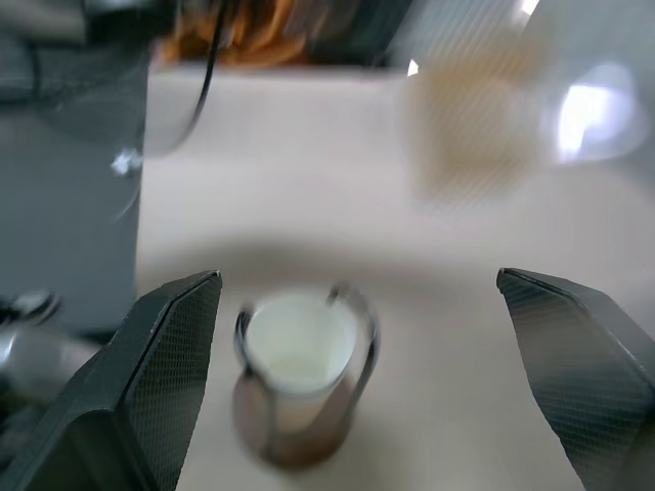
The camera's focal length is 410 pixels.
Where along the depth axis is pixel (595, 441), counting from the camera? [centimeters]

6.9 centimeters from the camera.

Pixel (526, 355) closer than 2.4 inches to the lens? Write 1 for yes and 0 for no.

0

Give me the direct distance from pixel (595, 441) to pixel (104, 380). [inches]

Just about 3.2 inches.

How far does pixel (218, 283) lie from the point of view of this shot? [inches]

Pixel (218, 283) sits about 4.0 inches away.

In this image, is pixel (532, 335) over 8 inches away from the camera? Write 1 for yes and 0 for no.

0

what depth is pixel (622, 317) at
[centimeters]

The camera is 7.2 centimeters from pixel (622, 317).

